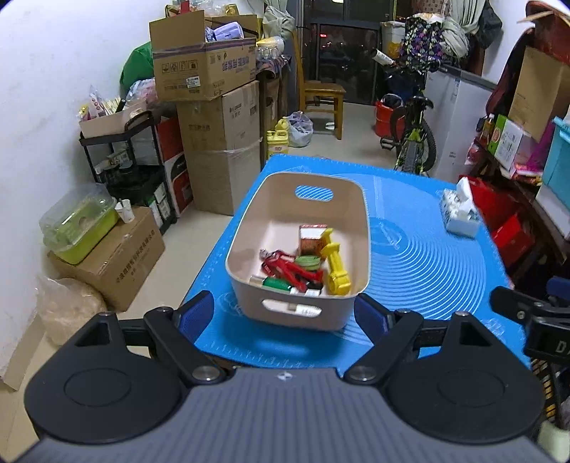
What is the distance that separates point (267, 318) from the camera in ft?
1.257

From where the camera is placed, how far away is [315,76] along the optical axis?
112.47 inches

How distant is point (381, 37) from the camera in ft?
7.585

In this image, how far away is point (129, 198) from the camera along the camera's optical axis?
1023mm

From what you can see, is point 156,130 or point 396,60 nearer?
point 156,130

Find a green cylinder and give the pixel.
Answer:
[273,283]

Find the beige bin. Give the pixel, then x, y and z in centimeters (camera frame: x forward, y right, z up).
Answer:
(246, 228), at (44.2, -6.6, 1.0)

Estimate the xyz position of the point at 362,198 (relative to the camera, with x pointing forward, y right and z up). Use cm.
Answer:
(48.0, 14.5, 6.7)

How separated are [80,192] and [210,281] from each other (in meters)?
0.845

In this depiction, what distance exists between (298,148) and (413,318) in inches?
76.94

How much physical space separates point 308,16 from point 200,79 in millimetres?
2285

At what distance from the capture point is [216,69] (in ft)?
2.730

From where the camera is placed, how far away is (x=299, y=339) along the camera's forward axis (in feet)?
1.276

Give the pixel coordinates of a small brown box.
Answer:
(311, 239)

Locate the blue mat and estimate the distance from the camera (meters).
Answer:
(428, 271), 0.491 meters

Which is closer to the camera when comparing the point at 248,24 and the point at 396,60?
the point at 248,24

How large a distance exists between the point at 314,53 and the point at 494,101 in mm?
2355

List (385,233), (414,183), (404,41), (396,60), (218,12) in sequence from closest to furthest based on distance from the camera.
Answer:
1. (385,233)
2. (414,183)
3. (218,12)
4. (404,41)
5. (396,60)

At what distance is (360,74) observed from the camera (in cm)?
279.2

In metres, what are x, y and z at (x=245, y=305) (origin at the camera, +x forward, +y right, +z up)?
(0.371, -0.057, -0.101)

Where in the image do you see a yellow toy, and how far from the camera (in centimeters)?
[336,265], 43.2 centimeters

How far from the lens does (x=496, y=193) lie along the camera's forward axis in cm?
100.9

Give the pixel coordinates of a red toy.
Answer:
(285,266)
